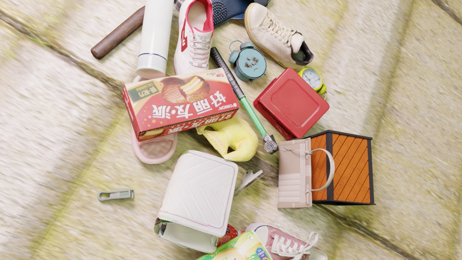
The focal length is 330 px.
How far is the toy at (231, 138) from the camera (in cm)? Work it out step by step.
Edges: (212, 123), (250, 159)
Physical size across the line of sight ≈ 12.9 cm
Apparent size = √((250 − 212)² + (159 − 123)²) = 52 px
Depth = focal length × physical size ÷ apparent size = 330 × 12.9 ÷ 52 = 81.9 cm
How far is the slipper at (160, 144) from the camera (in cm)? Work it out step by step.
Edges: (144, 78), (144, 163)
Physical size across the line of sight ≈ 19.7 cm
Apparent size = 163 − 78 = 85 px
Depth = focal length × physical size ÷ apparent size = 330 × 19.7 ÷ 85 = 76.5 cm
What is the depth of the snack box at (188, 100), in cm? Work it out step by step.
Edges: (128, 114), (231, 89)
Physical size across the line of sight ≈ 23.8 cm
Apparent size = √((231 − 128)² + (114 − 89)²) = 106 px
Depth = focal length × physical size ÷ apparent size = 330 × 23.8 ÷ 106 = 74.1 cm
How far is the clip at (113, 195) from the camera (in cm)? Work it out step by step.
Edges: (97, 196), (133, 193)
Physical size across the line of sight ≈ 7.9 cm
Apparent size = √((133 − 97)² + (196 − 193)²) = 36 px
Depth = focal length × physical size ÷ apparent size = 330 × 7.9 ÷ 36 = 72.4 cm
